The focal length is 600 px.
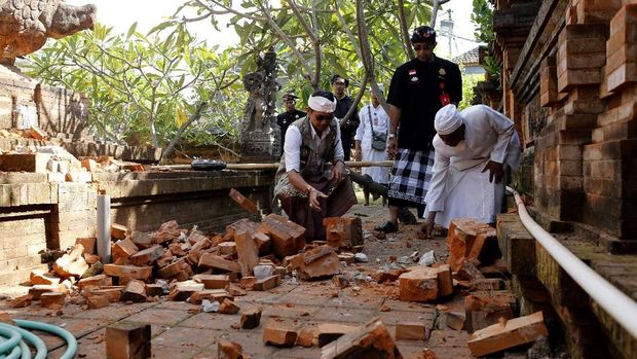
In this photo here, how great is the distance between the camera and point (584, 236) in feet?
6.89

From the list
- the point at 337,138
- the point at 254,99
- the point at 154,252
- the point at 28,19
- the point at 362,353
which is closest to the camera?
the point at 362,353

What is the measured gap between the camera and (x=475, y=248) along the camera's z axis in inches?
143

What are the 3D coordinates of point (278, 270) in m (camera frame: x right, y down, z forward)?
(-0.27, 0.62, 4.10)

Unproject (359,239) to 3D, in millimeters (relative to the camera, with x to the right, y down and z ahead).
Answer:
(349, 512, 5125)

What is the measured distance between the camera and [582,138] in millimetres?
2221

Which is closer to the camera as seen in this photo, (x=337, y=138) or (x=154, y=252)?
(x=154, y=252)

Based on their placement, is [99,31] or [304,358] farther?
[99,31]

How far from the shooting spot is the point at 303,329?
102 inches

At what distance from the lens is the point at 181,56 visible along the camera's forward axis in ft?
43.2

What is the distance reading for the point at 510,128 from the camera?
15.6 feet

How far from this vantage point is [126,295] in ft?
11.0

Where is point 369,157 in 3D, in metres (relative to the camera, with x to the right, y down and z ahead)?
(0.80, -0.34, 9.37)

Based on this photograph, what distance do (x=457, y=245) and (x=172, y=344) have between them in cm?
191

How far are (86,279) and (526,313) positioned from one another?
2.61m

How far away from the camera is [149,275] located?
390cm

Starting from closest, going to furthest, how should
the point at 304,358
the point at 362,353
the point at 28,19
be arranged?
the point at 362,353
the point at 304,358
the point at 28,19

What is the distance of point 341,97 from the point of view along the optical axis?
9.38 m

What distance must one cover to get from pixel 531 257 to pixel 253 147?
744 centimetres

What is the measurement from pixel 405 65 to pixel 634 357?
16.6 feet

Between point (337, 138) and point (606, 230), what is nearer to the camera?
point (606, 230)

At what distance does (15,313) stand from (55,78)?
1199cm

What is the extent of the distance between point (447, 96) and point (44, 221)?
3865 mm
